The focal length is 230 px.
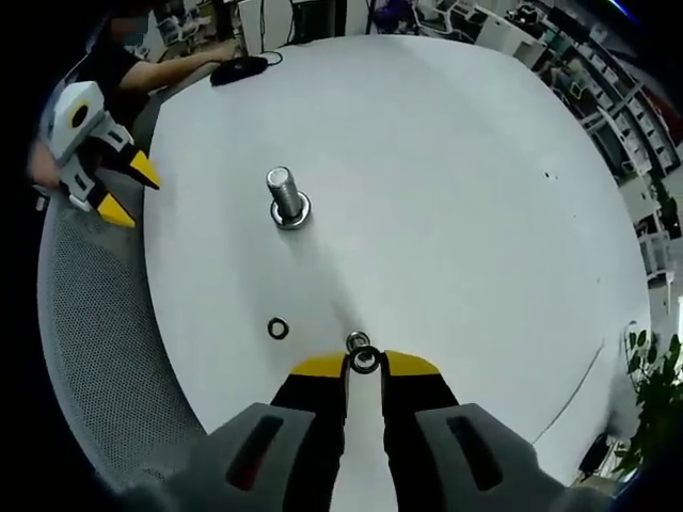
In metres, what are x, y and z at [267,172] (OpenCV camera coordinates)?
(-0.095, -0.091, 0.222)

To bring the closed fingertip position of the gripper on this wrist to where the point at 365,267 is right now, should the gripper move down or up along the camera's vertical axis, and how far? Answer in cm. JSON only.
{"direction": "up", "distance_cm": 4.4}

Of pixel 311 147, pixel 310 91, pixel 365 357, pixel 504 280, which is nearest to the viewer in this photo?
pixel 365 357

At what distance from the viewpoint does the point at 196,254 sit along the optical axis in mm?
193

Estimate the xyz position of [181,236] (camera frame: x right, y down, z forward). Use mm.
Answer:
(-192, -21, 197)

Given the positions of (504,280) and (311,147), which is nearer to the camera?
(504,280)

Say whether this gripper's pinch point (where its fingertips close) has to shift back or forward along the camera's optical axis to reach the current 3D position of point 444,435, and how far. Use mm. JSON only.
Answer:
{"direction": "back", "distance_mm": 85}

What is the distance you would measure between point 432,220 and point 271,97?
0.288 metres

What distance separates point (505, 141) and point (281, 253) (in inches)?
14.40

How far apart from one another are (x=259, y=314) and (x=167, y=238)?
0.501 ft

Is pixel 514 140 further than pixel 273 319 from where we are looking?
Yes

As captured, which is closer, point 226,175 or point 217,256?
point 217,256

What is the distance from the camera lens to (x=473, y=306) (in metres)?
0.198

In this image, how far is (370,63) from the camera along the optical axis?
0.984ft

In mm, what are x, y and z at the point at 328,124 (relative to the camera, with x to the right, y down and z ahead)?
(-33, -163, 246)

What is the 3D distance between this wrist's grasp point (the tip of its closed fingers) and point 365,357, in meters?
0.010

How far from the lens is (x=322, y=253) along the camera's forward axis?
0.202 metres

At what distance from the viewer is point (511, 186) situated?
0.797 ft

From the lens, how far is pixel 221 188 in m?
0.215

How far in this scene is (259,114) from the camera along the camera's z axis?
24.8cm

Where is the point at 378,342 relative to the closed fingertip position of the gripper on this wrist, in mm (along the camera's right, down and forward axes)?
(9, 21, 57)

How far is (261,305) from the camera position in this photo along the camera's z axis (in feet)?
0.611

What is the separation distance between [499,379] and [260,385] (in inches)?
9.56

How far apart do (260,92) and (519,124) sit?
0.465 m

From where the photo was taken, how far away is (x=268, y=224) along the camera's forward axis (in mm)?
206

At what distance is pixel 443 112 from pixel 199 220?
0.358 metres

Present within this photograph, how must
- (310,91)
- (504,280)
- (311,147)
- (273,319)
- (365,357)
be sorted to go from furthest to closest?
(310,91), (311,147), (504,280), (273,319), (365,357)
